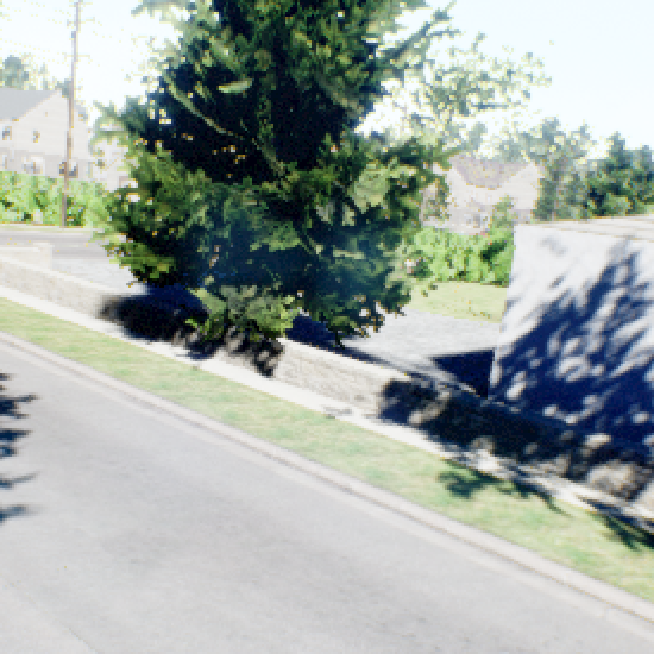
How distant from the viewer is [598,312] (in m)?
14.1

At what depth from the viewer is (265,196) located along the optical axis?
14.1 m

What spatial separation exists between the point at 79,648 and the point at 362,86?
11.8 metres

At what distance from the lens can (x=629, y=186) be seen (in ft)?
202

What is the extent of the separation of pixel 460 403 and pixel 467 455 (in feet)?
2.89

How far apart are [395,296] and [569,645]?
26.5ft

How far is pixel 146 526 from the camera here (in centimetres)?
761

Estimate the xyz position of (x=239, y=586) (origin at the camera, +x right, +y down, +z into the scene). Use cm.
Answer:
(-80, 233, 674)

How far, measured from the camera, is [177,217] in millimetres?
13268

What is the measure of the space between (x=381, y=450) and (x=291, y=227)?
15.9ft

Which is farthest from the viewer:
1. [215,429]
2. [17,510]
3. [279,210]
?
[279,210]

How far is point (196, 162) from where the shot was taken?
1563 cm

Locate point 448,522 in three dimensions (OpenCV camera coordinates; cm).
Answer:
(136, 222, 869)

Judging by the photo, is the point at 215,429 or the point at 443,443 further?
the point at 443,443

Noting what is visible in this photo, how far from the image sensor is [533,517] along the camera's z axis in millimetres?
9235

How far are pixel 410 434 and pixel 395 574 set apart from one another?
4.57m

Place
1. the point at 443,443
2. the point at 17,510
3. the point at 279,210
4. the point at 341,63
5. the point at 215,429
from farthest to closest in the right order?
1. the point at 279,210
2. the point at 341,63
3. the point at 443,443
4. the point at 215,429
5. the point at 17,510

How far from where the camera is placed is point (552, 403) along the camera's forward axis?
14622mm

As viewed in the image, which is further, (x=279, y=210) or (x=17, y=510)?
(x=279, y=210)

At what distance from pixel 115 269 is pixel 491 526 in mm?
20947

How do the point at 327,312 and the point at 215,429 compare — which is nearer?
the point at 215,429

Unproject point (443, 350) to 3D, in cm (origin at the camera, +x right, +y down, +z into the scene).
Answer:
(304, 65, 2030)

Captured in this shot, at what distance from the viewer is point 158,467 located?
925 cm
